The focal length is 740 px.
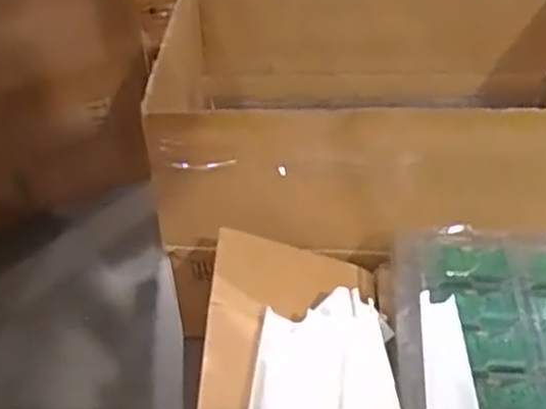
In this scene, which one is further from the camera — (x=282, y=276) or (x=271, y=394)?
(x=282, y=276)

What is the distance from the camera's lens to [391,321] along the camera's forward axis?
100.3cm

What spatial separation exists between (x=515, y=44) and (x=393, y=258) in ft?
1.870

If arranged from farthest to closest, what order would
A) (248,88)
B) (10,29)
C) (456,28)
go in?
(248,88) > (456,28) > (10,29)

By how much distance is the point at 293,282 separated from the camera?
107.1 centimetres

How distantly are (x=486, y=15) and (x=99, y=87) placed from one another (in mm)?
752

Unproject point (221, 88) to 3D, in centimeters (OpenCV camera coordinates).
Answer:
(-10.7, -24.2, 154.5)

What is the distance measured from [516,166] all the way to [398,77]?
0.487 metres

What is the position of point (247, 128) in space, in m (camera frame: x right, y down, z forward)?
(-0.035, -0.104, 1.008)

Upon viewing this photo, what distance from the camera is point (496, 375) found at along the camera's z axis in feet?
2.826

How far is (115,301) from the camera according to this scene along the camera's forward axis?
4.936ft

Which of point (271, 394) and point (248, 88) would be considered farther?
point (248, 88)

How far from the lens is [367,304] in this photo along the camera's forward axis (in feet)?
3.188

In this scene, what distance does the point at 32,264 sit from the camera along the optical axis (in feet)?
4.890

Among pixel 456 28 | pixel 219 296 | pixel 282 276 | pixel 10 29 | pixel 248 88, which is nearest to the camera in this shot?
pixel 219 296

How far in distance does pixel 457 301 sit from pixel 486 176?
0.694 feet

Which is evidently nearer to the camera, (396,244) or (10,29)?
(396,244)

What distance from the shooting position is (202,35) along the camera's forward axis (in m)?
1.484

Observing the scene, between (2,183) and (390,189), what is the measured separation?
2.460ft

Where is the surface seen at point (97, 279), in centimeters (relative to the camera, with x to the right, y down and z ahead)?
(-36.1, 15.6, 149.7)

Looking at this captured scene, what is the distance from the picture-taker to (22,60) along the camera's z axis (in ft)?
4.086

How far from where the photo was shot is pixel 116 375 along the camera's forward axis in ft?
4.143

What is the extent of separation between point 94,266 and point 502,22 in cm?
91.6
